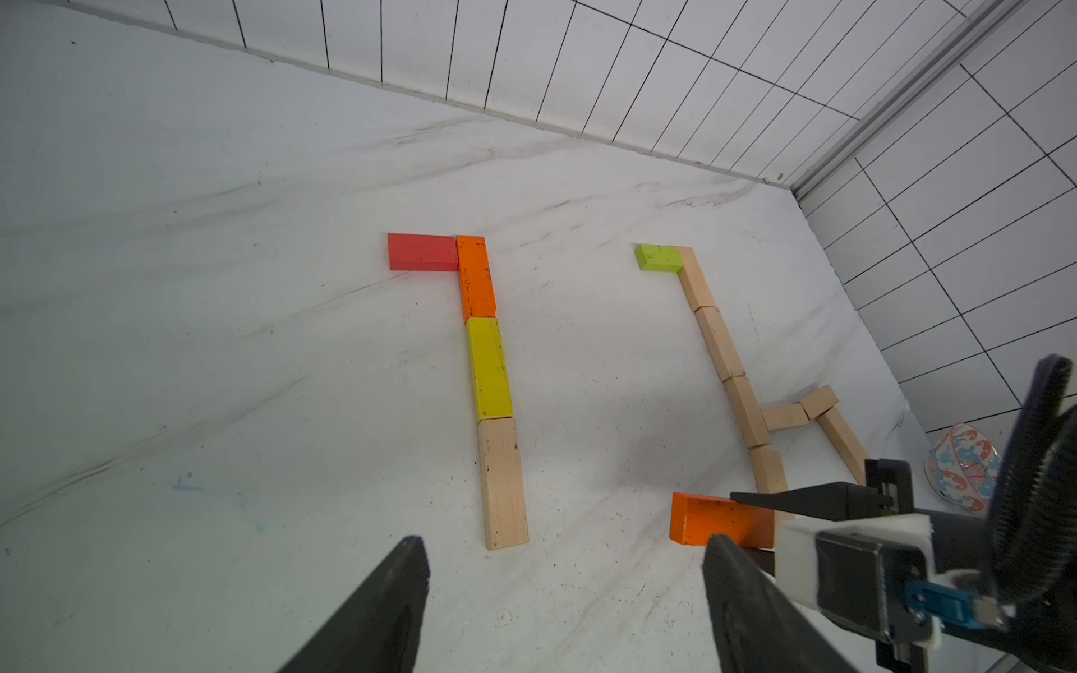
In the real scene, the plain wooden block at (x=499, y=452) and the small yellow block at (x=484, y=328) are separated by 103 mm, point to point.
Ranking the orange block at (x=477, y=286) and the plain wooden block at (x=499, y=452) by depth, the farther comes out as the orange block.
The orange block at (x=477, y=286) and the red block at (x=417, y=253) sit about 60 mm from each other.
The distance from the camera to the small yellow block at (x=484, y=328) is 338 mm.
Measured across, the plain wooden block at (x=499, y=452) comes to 31 mm.
